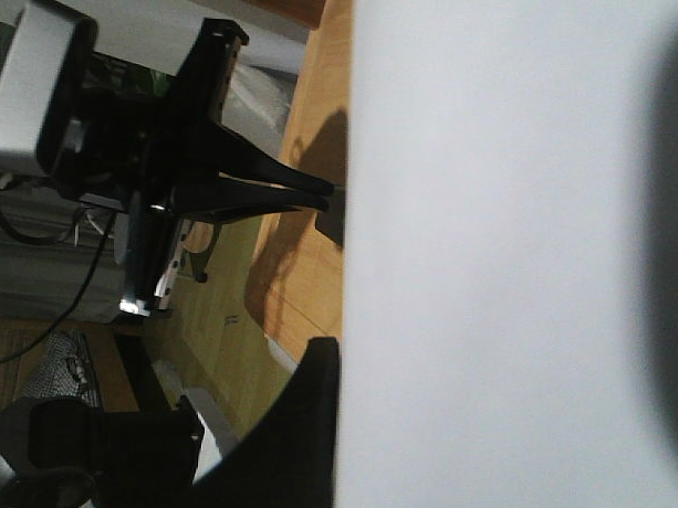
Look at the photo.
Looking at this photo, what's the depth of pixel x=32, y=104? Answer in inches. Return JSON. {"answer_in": 9}
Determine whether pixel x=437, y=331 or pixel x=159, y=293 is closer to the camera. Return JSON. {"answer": "pixel x=437, y=331"}
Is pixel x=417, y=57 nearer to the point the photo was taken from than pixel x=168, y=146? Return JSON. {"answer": true}
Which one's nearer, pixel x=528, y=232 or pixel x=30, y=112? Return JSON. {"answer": "pixel x=528, y=232"}
